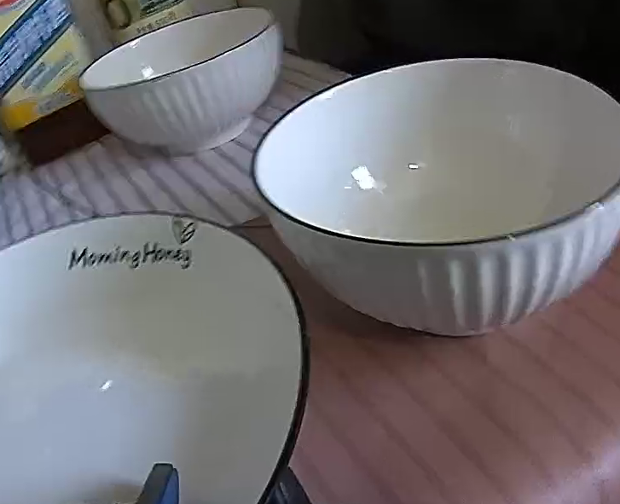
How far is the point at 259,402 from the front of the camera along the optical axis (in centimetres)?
15.8

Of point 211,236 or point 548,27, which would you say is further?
point 548,27

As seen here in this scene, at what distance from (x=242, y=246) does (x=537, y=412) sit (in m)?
0.11

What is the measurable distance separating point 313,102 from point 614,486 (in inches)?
6.33

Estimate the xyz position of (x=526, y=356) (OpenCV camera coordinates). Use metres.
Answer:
(0.068, 0.030, 0.186)

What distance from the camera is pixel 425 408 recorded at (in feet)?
0.59

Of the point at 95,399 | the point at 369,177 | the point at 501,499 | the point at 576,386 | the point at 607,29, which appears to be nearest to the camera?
the point at 501,499

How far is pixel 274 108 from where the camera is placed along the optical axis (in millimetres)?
384

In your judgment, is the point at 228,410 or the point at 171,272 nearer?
the point at 228,410

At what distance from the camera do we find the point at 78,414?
19.9 centimetres

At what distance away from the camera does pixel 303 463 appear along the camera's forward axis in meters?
0.17

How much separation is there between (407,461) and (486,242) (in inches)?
2.60

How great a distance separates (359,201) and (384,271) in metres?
0.07

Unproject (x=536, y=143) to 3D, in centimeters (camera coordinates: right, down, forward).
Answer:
(7.9, -3.9, 20.8)

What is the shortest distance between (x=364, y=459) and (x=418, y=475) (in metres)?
0.02

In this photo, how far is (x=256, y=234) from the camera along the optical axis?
0.28 m

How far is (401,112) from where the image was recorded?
0.23 m

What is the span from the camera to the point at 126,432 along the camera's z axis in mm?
181

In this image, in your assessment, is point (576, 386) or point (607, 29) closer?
point (576, 386)

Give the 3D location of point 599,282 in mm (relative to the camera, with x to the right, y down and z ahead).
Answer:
(102, 8, 205)

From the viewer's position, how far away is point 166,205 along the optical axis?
12.56 inches

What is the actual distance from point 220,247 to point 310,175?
4.0 centimetres

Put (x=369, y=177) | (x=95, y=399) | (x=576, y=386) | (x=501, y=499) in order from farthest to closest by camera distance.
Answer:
1. (x=369, y=177)
2. (x=95, y=399)
3. (x=576, y=386)
4. (x=501, y=499)
